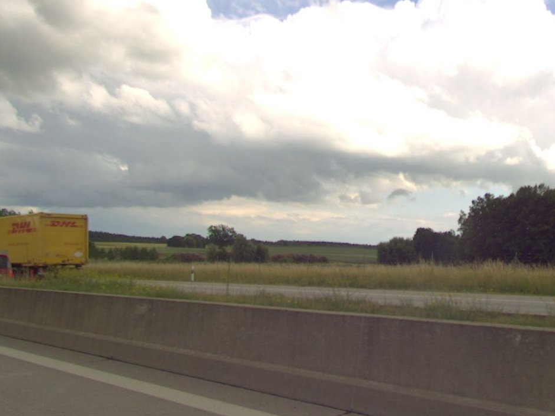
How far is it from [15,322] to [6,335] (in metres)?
0.36

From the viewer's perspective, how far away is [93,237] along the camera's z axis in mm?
32700

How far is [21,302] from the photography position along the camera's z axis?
12.0 metres

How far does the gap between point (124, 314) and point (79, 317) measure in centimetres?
143

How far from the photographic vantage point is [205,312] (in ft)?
24.5

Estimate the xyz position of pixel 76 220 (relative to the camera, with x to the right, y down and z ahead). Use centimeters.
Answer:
(-1004, 71, 3218)

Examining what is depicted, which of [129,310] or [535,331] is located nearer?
[535,331]

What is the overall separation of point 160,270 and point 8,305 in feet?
138

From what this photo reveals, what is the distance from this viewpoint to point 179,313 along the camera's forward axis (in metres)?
7.90

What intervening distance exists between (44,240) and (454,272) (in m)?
21.2

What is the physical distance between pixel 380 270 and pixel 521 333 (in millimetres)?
31345

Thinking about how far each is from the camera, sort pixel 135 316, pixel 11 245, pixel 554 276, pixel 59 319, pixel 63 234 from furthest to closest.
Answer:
pixel 11 245 > pixel 63 234 > pixel 554 276 > pixel 59 319 > pixel 135 316

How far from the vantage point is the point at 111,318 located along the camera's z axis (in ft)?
30.4

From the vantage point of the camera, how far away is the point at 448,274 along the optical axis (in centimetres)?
3057

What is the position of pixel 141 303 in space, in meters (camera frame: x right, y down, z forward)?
(-1.88, 1.33, 8.68)

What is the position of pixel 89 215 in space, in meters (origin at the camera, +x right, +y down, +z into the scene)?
(-9.53, 0.45, 32.52)

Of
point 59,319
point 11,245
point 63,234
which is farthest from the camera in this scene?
point 11,245

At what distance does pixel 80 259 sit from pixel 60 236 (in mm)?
1511

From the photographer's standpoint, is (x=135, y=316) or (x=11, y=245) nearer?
(x=135, y=316)

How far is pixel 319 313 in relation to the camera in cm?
610

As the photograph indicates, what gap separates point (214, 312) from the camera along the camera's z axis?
7.37 m

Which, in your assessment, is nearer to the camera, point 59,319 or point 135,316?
point 135,316

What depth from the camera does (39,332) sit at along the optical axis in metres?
11.1
